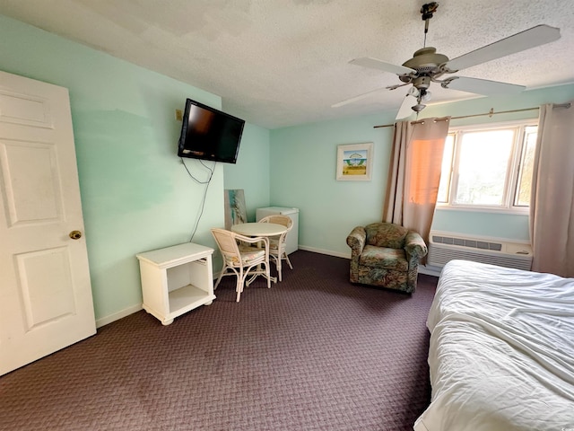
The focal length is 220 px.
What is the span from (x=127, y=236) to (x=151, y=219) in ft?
0.87

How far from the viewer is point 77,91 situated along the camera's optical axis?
1.80 meters

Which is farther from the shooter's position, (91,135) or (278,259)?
(278,259)

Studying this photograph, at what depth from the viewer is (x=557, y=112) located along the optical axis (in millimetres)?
2453

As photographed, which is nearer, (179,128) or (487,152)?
(179,128)

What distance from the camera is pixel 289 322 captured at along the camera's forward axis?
2207 mm

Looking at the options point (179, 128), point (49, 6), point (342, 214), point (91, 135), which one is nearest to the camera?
point (49, 6)

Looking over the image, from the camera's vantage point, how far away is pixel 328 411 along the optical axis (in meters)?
1.36

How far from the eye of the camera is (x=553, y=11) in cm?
137

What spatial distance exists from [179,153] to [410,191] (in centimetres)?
314

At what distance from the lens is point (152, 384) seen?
4.99 ft

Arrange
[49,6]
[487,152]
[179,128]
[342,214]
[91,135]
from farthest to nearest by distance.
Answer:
[342,214] → [487,152] → [179,128] → [91,135] → [49,6]

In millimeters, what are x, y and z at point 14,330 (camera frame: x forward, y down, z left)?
(1574, 819, 1935)

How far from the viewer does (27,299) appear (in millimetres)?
1620

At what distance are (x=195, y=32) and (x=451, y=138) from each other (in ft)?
11.0

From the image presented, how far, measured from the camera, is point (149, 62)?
205cm

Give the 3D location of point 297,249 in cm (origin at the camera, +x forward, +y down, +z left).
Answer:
(452, 69, -21)

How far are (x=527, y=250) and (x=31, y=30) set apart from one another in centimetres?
515

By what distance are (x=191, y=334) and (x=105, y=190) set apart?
152 cm

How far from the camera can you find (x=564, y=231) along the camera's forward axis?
2469 millimetres

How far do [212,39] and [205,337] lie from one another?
96.6 inches

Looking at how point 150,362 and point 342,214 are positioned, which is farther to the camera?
point 342,214

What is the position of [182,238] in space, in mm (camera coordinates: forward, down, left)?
(2672, 276, 1260)
